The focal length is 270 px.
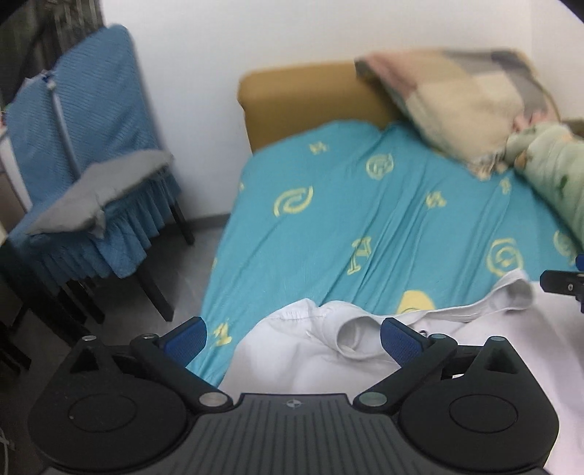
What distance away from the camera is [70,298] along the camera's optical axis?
0.688 metres

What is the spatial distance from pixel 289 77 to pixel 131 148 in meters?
0.510

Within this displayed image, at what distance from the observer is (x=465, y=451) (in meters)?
0.035

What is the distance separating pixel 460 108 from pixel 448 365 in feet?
1.641

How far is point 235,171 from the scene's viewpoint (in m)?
0.818

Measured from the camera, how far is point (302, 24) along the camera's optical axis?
52.0 cm

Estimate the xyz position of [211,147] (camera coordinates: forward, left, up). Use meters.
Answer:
(0.763, 0.253, 0.318)

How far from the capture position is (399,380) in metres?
0.067

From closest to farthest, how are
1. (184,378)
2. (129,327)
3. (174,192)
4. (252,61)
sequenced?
(184,378), (252,61), (129,327), (174,192)

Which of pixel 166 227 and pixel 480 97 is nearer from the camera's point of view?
pixel 480 97

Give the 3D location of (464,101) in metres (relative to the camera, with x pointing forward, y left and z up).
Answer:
(0.373, -0.314, 0.278)

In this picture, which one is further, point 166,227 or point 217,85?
point 166,227

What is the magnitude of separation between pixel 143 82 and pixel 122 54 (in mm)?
124

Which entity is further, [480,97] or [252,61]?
[252,61]

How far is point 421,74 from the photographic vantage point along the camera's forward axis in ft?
1.344

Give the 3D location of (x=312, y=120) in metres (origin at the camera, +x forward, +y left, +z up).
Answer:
(0.563, -0.041, 0.296)

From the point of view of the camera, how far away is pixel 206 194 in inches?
34.47

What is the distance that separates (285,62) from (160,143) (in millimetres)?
464

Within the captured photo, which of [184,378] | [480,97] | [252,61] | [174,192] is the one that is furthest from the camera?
[174,192]

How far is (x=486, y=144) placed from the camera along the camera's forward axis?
0.370m

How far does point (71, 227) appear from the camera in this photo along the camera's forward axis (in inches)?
16.32

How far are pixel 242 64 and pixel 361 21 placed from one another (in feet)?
1.122

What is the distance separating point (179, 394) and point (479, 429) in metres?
0.075
